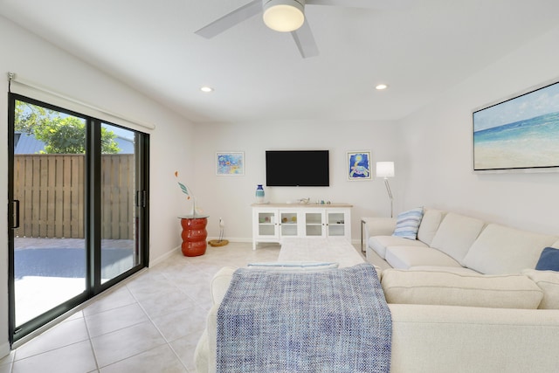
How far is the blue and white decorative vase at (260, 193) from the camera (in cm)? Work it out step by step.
Edge pixels: (260, 184), (260, 203)
True span ≈ 35.6 cm
Apparent span = 203 − 184 = 19 px
Focal length ≈ 240 px
Distance = focal length × true span ÷ apparent span = 240 × 35.6 ÷ 19 = 449.7 cm
